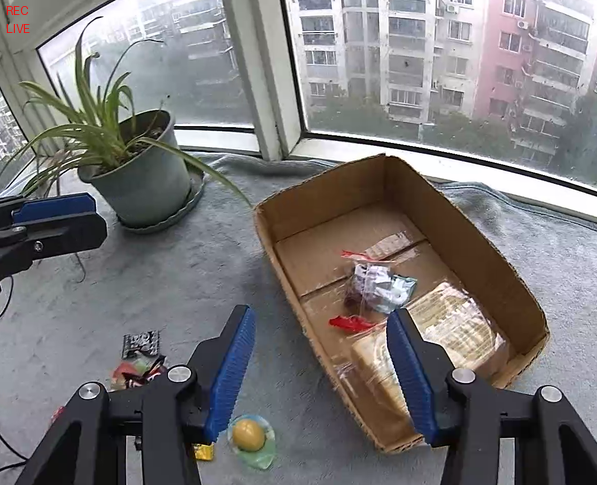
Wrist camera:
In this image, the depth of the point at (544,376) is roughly 0.206m.
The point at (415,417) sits 0.074m from the camera.
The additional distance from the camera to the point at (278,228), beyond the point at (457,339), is 0.128m.
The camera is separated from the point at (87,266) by 0.385m.
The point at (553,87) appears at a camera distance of 0.236m.
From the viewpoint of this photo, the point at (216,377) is 0.078m away.
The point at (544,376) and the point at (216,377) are 0.295m apart.
